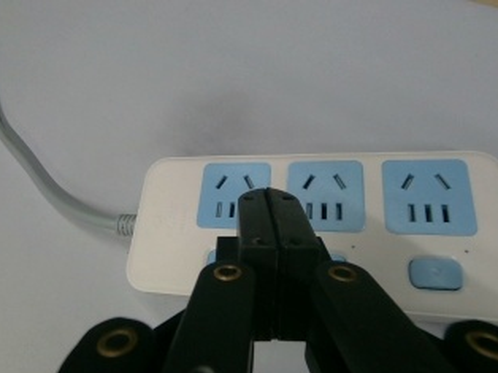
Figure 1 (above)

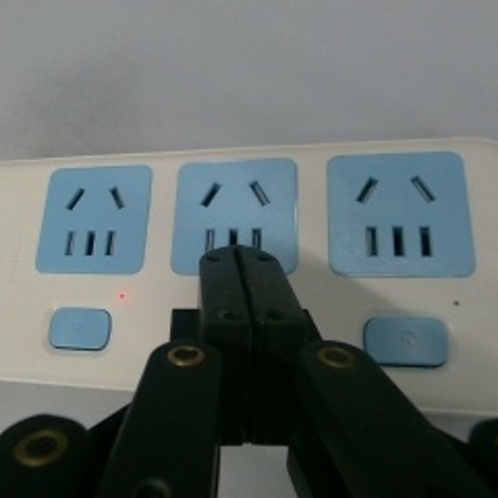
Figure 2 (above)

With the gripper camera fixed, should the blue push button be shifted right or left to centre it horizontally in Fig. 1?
left

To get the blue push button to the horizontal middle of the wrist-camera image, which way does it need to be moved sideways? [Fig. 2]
right

